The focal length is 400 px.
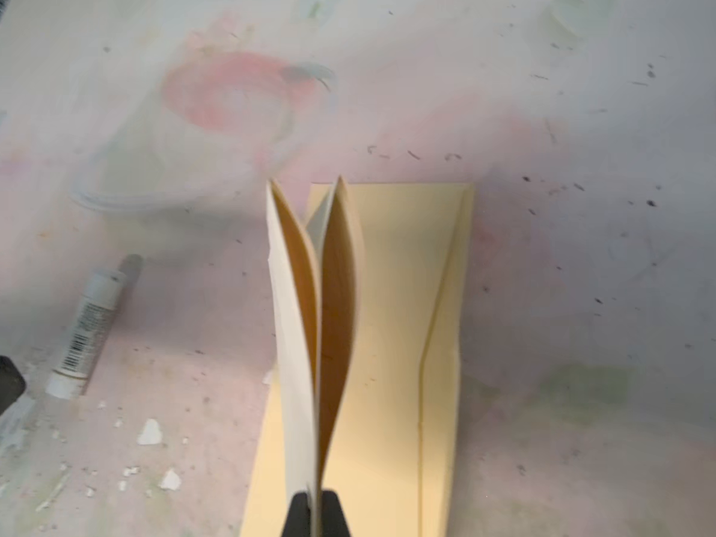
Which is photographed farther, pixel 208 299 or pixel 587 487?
pixel 208 299

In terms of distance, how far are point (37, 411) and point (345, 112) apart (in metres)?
0.337

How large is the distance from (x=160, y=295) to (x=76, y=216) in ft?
0.477

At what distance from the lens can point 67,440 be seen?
28.8 centimetres

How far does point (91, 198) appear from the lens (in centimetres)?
36.3

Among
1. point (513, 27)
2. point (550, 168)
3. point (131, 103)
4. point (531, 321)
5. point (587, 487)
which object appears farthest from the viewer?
point (131, 103)

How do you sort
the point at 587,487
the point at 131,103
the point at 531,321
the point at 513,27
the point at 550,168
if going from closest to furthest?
the point at 587,487 < the point at 531,321 < the point at 550,168 < the point at 513,27 < the point at 131,103

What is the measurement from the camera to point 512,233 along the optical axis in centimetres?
24.7

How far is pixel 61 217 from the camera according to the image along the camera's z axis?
369 mm

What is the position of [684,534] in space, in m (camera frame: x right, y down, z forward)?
(0.137, 0.106, 0.188)

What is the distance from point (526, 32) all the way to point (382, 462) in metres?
0.269

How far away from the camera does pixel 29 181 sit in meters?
0.401

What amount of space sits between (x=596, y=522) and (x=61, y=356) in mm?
346

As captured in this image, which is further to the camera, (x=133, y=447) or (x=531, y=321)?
(x=133, y=447)

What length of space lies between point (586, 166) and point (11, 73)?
64.7 centimetres

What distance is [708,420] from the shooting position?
7.80 inches

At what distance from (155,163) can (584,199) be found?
33.0 cm

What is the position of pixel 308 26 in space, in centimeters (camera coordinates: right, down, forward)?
(-4.3, -19.1, 34.6)

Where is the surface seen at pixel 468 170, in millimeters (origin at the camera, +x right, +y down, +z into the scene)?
(67, -57, 266)

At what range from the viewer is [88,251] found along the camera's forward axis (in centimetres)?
34.3

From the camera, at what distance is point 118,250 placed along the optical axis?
1.089 feet

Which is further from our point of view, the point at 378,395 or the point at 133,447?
the point at 133,447

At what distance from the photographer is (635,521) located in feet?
0.632
